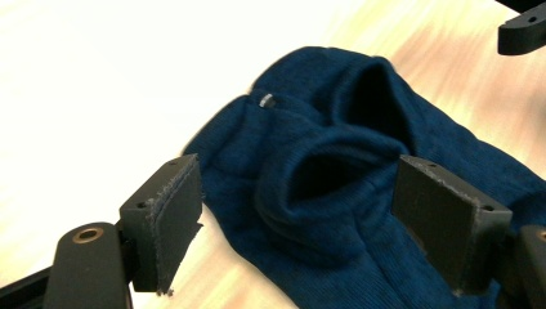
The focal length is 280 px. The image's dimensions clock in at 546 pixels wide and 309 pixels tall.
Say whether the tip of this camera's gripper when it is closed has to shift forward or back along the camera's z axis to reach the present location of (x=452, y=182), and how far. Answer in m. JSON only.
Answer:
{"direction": "back", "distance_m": 0.038}

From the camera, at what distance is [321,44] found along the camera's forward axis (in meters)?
0.27

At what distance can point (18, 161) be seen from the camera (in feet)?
0.64

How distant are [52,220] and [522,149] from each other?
376 millimetres

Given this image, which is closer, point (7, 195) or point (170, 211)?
point (170, 211)

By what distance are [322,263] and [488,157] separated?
16.5 centimetres

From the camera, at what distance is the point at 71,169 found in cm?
19.8

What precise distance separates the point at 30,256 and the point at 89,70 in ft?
0.48

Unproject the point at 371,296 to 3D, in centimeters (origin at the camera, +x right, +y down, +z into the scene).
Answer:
(5.8, 8.3, 16.3)

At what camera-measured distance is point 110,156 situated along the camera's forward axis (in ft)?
0.67

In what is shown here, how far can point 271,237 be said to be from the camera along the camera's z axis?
0.18 m

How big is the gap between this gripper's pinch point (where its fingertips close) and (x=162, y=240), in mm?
59

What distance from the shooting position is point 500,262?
0.07 meters

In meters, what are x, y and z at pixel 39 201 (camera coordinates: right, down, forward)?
(-0.157, 0.031, 0.186)

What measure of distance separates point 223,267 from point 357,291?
8.4 centimetres

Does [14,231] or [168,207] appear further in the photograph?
[14,231]

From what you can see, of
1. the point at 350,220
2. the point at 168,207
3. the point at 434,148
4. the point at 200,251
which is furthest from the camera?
the point at 434,148

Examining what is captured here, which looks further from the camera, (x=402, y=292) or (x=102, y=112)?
(x=102, y=112)

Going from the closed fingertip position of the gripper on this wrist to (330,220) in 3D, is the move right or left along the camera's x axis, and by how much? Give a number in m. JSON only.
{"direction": "right", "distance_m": 0.022}

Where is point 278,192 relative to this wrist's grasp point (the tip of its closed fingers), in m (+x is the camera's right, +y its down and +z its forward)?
(-0.007, 0.012, 0.030)

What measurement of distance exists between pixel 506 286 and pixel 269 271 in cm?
13.2

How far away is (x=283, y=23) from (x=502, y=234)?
265mm

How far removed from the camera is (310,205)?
152 mm

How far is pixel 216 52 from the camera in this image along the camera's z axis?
255mm

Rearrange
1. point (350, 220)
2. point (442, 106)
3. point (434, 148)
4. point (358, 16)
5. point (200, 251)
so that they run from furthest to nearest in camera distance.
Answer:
point (358, 16) > point (442, 106) > point (434, 148) > point (200, 251) > point (350, 220)

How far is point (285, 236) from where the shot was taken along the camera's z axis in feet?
0.54

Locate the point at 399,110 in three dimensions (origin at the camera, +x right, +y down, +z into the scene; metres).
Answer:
(0.088, -0.031, 0.194)
